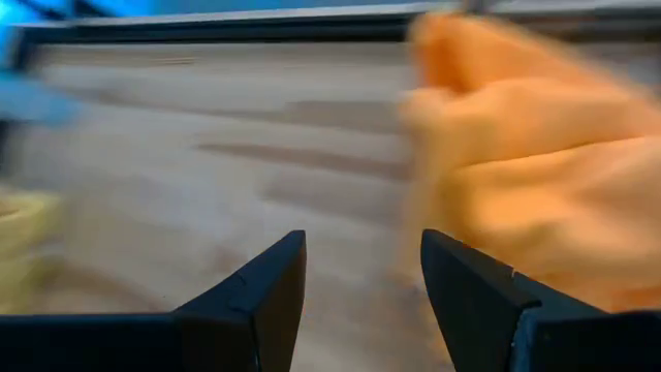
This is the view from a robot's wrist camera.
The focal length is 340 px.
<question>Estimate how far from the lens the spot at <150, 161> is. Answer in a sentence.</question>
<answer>That's 431 millimeters.</answer>
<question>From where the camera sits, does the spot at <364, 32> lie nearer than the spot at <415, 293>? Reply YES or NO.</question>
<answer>NO.</answer>
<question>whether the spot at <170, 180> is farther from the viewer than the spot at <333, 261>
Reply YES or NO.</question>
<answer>YES.</answer>
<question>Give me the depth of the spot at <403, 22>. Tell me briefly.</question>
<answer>326 millimeters.</answer>
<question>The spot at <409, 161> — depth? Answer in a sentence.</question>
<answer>I'd estimate 312 millimeters.</answer>
